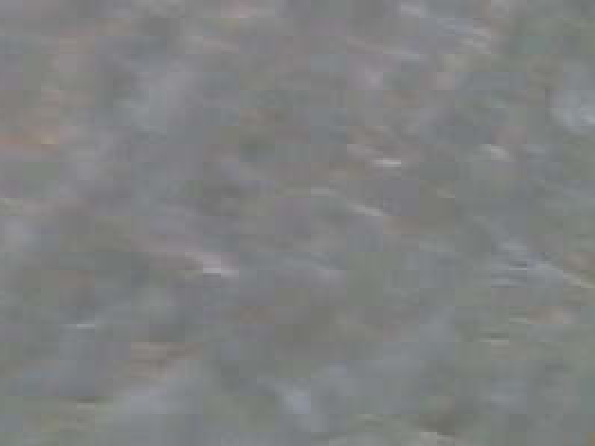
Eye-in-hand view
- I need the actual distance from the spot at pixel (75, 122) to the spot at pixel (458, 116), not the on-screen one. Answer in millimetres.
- 109 millimeters
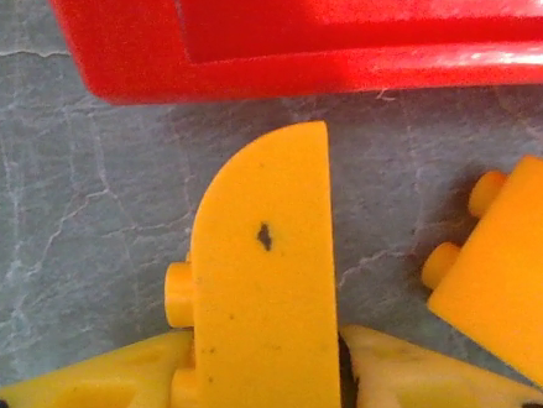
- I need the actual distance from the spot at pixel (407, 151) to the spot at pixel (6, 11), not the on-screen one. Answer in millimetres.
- 86 millimeters
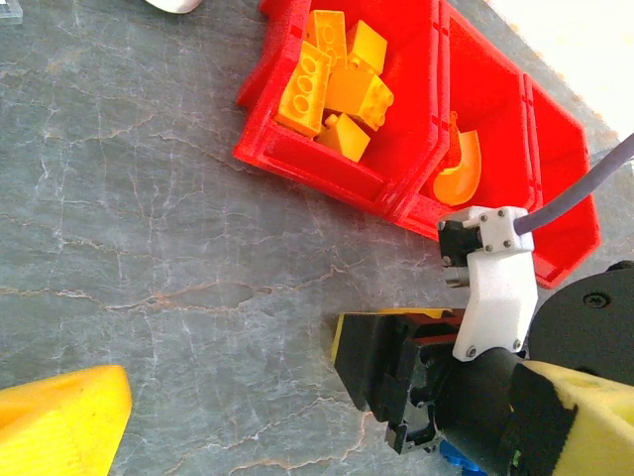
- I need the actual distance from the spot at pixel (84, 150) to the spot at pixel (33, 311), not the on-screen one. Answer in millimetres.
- 88 millimeters
